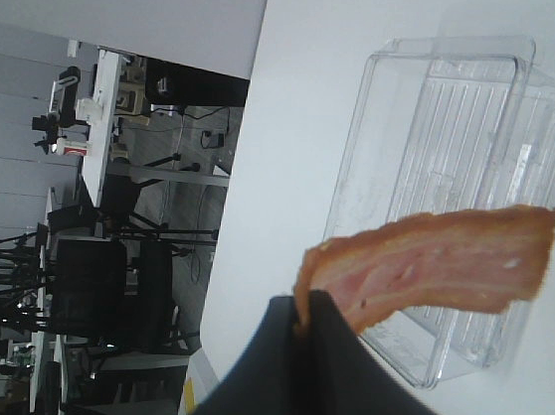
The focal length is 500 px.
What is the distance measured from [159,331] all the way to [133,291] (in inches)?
11.70

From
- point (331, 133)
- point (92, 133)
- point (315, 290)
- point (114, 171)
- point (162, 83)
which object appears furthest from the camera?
point (114, 171)

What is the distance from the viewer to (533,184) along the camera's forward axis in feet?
0.914

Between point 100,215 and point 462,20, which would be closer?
point 462,20

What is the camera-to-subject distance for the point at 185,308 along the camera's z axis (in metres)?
2.913

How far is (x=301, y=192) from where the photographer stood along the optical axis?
0.522m

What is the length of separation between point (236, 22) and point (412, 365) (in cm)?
52.7

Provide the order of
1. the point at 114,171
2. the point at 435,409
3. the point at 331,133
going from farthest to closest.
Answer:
1. the point at 114,171
2. the point at 331,133
3. the point at 435,409

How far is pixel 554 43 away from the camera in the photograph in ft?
0.909

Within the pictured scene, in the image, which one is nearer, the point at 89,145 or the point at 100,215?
the point at 89,145

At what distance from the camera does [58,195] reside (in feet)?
10.879

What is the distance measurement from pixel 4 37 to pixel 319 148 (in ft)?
10.234

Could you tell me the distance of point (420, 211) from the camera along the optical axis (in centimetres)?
35.7

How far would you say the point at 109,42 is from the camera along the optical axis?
0.636 m

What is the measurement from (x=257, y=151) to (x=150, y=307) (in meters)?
1.798

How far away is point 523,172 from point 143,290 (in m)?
2.200

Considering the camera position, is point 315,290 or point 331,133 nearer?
point 315,290

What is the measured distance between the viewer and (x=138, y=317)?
2311mm

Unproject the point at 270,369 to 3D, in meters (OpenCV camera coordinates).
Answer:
(-0.001, 0.027, 0.084)

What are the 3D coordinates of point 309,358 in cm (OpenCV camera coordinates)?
(0.6, 3.0, 9.9)

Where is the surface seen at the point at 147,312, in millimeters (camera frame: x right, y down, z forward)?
(-584, 473, 2277)

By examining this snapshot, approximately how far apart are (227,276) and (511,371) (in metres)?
0.453

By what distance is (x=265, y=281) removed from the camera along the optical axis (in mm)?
581
